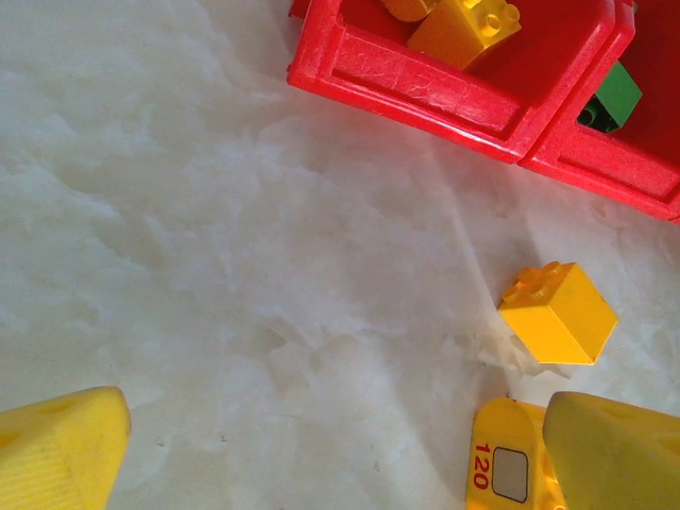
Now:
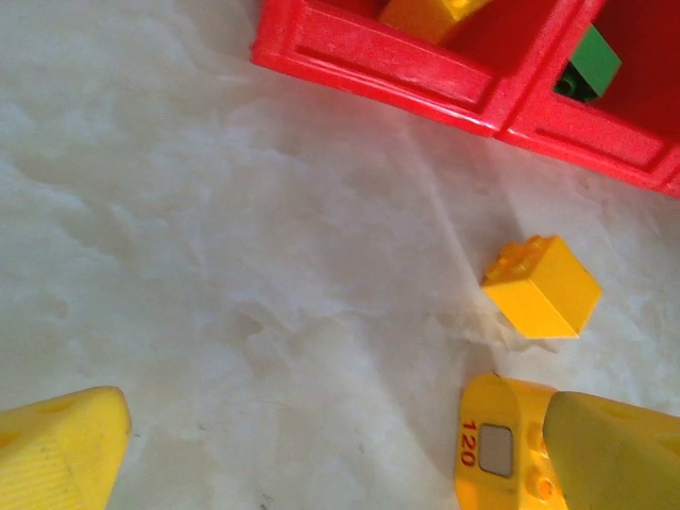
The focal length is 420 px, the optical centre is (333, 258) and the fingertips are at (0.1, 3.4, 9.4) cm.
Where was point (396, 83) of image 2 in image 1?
[426, 108]
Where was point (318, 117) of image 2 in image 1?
[345, 136]
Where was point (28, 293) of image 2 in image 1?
[61, 300]
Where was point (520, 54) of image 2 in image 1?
[548, 85]
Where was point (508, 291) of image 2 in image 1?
[524, 315]
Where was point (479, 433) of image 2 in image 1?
[493, 456]
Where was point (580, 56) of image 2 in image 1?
[604, 89]
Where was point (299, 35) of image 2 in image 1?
[335, 59]
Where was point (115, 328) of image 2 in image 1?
[143, 338]
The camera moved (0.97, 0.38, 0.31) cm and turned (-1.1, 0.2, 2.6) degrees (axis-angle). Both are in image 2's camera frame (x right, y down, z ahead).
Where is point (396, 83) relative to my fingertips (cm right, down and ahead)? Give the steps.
In image 1: (426, 108)
Lens distortion: small
With the camera's turn undone = (426, 108) rotated by (1.1, -0.2, -2.6) degrees = (418, 95)
Parallax in x = 418 - 396 = 22 px
Pixels from centre = 418 - 333 = 85 px
Depth = (focal length × move right - pixels from centre × move ahead) / parallax = (420 × 0.97 - 85 × 0.31) / 22 = (407.4 - 26.35) / 22 = 381.05 / 22 = 17.3 cm
Right of the camera = (x - centre x) × depth / focal length = (396 - 333) × 17.3 / 420 = 2.6 cm
Down from the camera = (y - centre y) × depth / focal length = (83 - 258) × 17.3 / 420 = -7.2 cm
From the fingertips = (right, down, depth) - fingertips = (2.6, -7.2, 17.3) - (0.1, 3.4, 9.4) = (2.5, -10.6, 7.9) cm
Would closing now pinch that exact spot? no
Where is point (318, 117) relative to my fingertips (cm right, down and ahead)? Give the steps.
In image 1: (345, 136)
Lens distortion: small
With the camera's turn undone = (345, 136) rotated by (1.1, -0.2, -2.6) degrees = (338, 127)
Parallax in x = 338 - 318 = 20 px
Pixels from centre = 338 - 333 = 5 px
Depth = (focal length × move right - pixels from centre × move ahead) / parallax = (420 × 0.97 - 5 × 0.31) / 20 = (407.4 - 1.55) / 20 = 405.85 / 20 = 20.3 cm
Right of the camera = (x - centre x) × depth / focal length = (318 - 333) × 20.3 / 420 = -0.7 cm
Down from the camera = (y - centre y) × depth / focal length = (117 - 258) × 20.3 / 420 = -6.8 cm
From the fingertips = (right, down, depth) - fingertips = (-0.7, -6.8, 20.3) - (0.1, 3.4, 9.4) = (-0.8, -10.2, 10.9) cm
Would closing now pinch that exact spot? no
